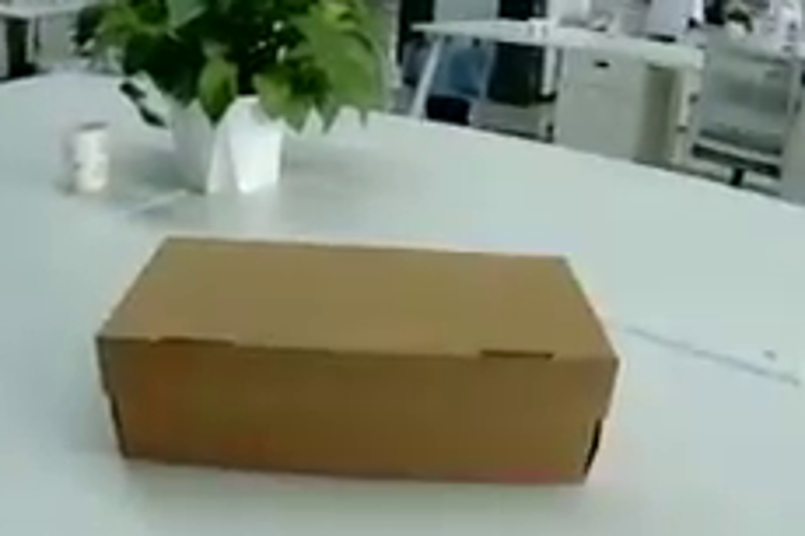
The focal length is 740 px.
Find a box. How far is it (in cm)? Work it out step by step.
Location: (246, 352)
Edges: (98, 348), (612, 374)
Size in pixels = √((612 − 98)² + (374 − 348)²) = 515 px
Actual size ≈ 29.2 cm
Distance = focal length × actual size ÷ size in pixels = 740 × 29.2 ÷ 515 = 42.0 cm
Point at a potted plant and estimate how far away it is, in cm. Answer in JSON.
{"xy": [253, 50], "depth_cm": 82.1}
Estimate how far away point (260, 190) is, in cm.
93.6
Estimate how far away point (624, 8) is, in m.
5.069
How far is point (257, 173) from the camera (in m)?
0.935
